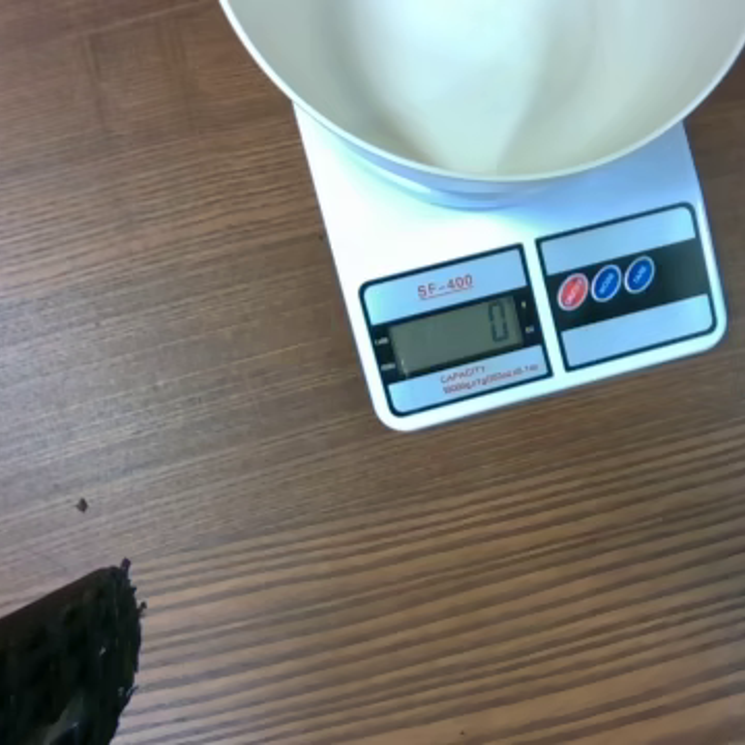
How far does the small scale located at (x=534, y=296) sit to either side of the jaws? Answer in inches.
right by 1.1 in
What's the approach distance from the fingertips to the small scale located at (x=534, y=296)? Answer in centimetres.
~18.7 cm
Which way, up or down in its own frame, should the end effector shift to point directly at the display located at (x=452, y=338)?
down
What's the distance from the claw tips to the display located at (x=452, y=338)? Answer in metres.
~0.181 m
